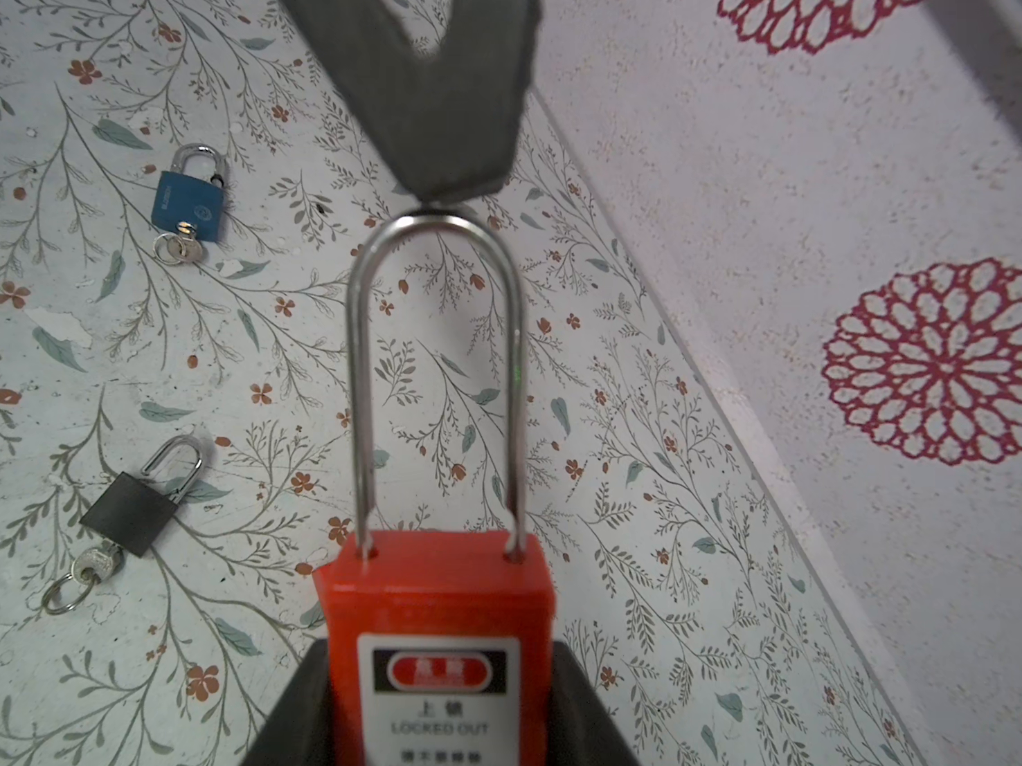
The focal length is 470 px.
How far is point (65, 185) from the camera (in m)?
0.279
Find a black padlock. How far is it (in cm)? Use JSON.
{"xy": [129, 514], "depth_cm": 22.7}
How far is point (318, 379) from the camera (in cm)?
31.0
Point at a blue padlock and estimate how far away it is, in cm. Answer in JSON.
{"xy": [190, 200], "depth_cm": 29.6}
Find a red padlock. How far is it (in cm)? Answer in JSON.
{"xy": [439, 603], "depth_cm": 7.5}
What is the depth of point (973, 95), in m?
0.351
